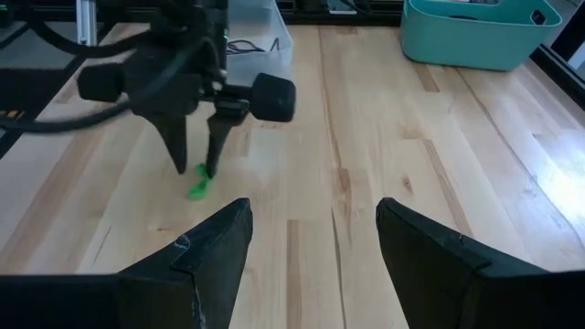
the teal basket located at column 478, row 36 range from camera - 41.4 centimetres
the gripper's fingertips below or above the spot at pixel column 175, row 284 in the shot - above
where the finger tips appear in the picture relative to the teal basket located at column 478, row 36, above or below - below
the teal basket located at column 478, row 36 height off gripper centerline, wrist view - 7.5 centimetres up
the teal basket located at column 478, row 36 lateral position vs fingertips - 25.2 centimetres to the right
